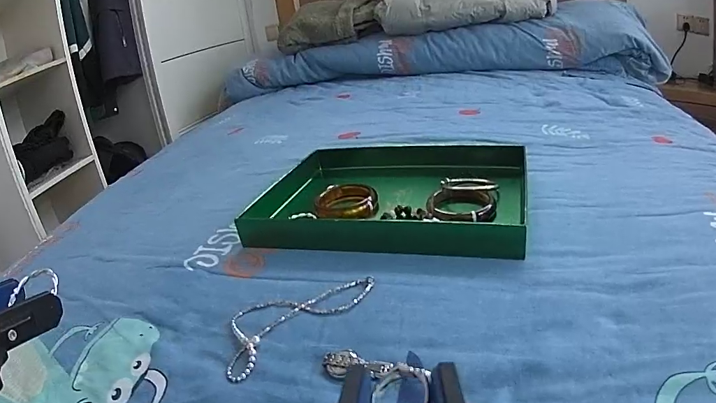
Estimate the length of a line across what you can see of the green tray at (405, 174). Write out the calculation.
Actual size: about 31.0 cm
Opposite edges: (267, 191), (526, 202)
Apparent size = sqrt((526 - 267)^2 + (202 - 191)^2) = 259 px
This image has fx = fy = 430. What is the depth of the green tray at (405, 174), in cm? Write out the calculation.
Depth = focal length * actual size / apparent size = 430 * 31.0 / 259 = 51.5 cm
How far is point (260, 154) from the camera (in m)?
0.751
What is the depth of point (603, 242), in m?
0.381
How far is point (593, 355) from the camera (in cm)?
27.0
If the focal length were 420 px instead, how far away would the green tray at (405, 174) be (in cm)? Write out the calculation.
Depth = focal length * actual size / apparent size = 420 * 31.0 / 259 = 50.3 cm
